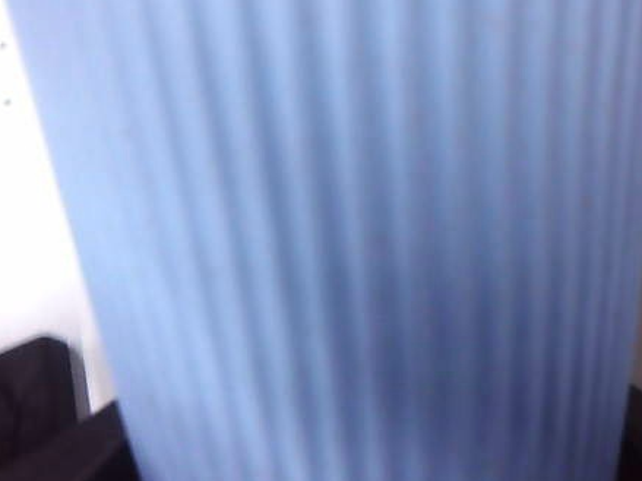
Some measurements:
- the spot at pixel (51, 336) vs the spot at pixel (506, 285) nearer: spot at pixel (506, 285)
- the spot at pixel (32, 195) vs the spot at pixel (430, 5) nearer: spot at pixel (430, 5)
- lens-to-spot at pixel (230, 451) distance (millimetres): 64
